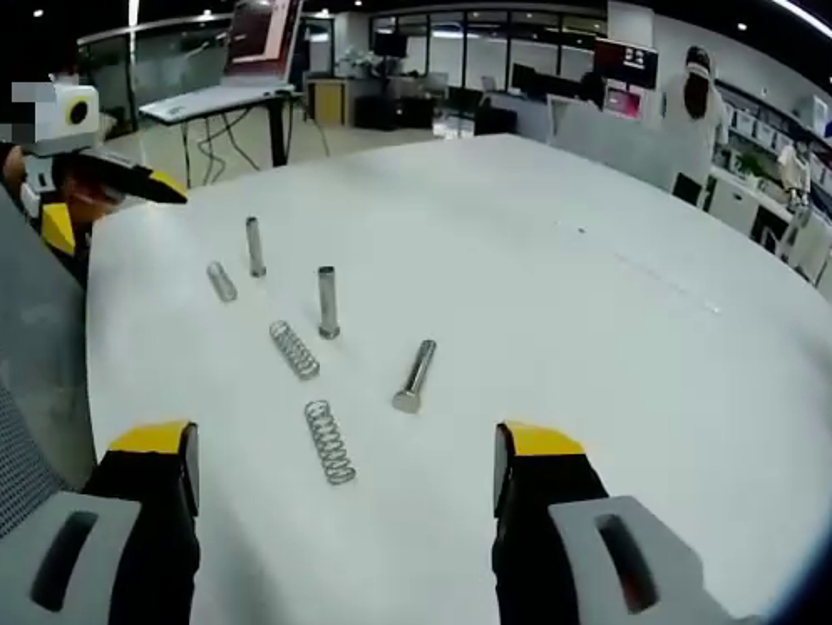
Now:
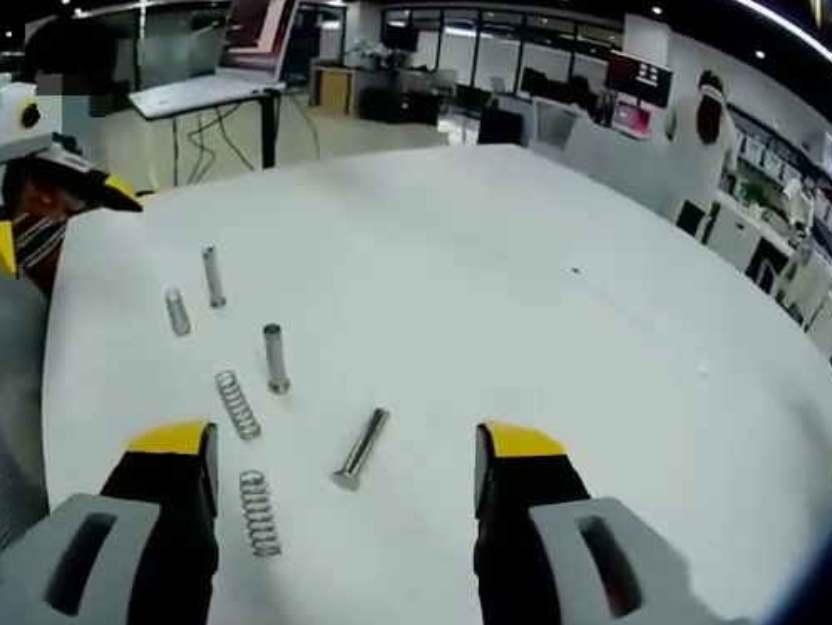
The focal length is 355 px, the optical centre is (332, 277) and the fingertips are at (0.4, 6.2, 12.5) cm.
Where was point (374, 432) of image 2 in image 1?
[426, 358]
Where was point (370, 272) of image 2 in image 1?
[397, 238]
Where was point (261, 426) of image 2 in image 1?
[319, 364]
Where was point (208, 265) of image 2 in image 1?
[250, 234]
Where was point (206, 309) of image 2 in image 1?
[248, 279]
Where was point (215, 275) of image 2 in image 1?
[256, 244]
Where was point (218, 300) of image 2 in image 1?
[259, 270]
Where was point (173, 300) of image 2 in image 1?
[216, 273]
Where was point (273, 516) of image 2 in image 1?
[342, 442]
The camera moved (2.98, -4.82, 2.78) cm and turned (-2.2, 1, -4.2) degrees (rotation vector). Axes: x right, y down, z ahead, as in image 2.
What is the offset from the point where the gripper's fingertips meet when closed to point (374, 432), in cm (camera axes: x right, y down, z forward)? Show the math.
In image 1: (426, 358)
Lens distortion: too large to triangulate
Depth ≈ 21.7 cm
Right of the camera ≈ 2.8 cm
Down from the camera ≈ 10.2 cm
From the fingertips = (right, down, depth) - fingertips = (2.8, 10.2, 21.7) - (0.4, 6.2, 12.5) = (2.4, 4.0, 9.2) cm
Between the fingers? no
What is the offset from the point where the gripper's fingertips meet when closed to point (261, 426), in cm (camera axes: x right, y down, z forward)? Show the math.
In image 1: (319, 364)
Lens distortion: too large to triangulate
Depth ≈ 22.3 cm
Right of the camera ≈ -4.8 cm
Down from the camera ≈ 10.1 cm
From the fingertips = (right, down, depth) - fingertips = (-4.8, 10.1, 22.3) - (0.4, 6.2, 12.5) = (-5.2, 3.9, 9.8) cm
Between the fingers? no
